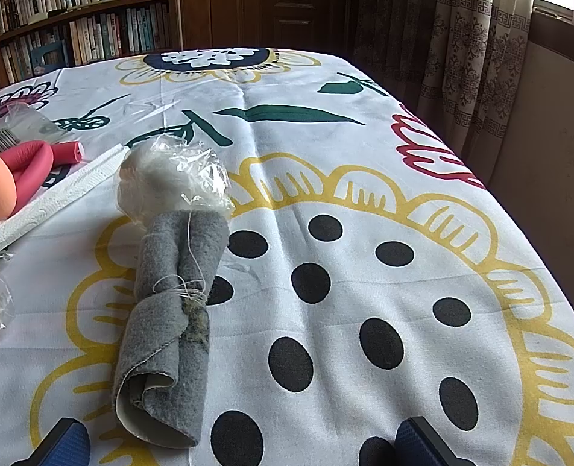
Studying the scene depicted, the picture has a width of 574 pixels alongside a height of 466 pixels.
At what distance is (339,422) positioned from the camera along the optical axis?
0.105m

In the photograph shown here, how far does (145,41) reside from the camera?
4.416 ft

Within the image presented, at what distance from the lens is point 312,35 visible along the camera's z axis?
5.338 ft

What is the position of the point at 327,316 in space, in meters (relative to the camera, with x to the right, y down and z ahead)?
(0.015, 0.031, 0.137)

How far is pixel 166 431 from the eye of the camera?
94mm

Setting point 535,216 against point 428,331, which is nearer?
point 428,331

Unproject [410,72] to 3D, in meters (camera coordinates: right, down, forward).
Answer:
(0.492, -0.654, 1.327)

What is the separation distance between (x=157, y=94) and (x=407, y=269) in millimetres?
277

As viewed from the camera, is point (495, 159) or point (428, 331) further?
point (495, 159)

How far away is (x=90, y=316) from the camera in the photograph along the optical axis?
0.128 metres

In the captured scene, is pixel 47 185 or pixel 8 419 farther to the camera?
pixel 47 185

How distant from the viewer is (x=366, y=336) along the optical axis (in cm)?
13.1

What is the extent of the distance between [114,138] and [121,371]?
206 mm

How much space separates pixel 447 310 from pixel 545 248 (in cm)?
107.0

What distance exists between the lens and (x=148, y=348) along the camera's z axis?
94 mm

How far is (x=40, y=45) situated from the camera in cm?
119.8

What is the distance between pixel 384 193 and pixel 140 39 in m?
1.533

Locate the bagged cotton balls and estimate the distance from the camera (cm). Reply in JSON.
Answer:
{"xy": [170, 179], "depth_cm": 14.4}
